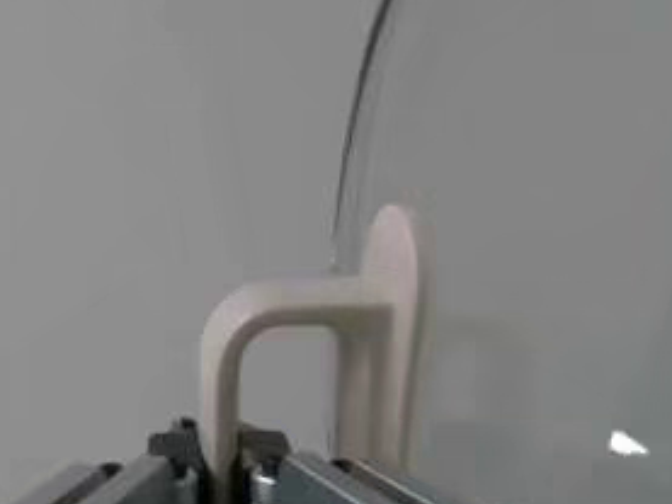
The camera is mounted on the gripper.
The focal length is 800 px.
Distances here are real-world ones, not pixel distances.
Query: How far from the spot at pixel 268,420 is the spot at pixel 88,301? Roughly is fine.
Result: 172mm
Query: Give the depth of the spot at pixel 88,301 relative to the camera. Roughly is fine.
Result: 599mm
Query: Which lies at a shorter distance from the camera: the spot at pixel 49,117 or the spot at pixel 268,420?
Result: The spot at pixel 49,117
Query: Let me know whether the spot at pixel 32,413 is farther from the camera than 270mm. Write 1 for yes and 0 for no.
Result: 1
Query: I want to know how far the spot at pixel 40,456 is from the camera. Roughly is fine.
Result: 634mm
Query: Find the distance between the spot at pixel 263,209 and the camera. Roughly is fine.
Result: 584mm
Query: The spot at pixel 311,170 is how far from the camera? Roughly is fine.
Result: 577mm
